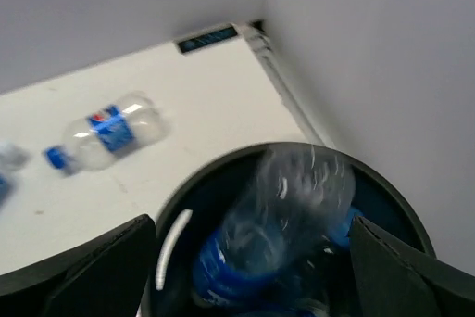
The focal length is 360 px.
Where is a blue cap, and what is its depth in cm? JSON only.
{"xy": [56, 155], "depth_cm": 47.8}
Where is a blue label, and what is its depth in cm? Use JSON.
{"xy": [111, 127], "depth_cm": 48.3}
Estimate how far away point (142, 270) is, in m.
0.137
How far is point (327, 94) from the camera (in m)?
0.562
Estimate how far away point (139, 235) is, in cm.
13.4
